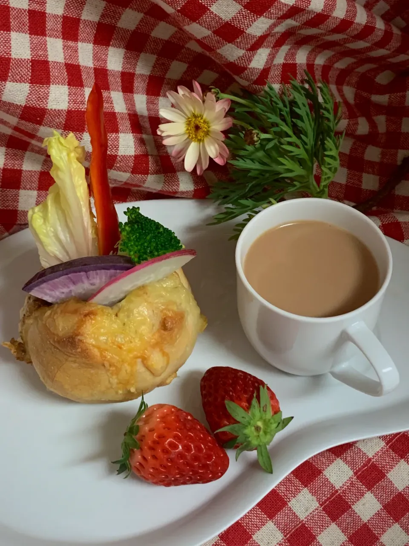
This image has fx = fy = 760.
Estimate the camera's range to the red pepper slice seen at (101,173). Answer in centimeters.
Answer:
That's 36.8 centimeters.
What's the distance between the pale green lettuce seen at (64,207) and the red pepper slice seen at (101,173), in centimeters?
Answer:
Around 2.4 centimeters, point to point.
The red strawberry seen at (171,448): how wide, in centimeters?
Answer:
The red strawberry seen at (171,448): about 3.6 centimeters.
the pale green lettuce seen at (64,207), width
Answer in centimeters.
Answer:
2.9 centimeters wide.
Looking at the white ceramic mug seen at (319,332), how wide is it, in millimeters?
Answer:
Best guess: 75 millimeters.
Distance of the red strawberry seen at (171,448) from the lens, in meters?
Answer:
About 0.356 meters.
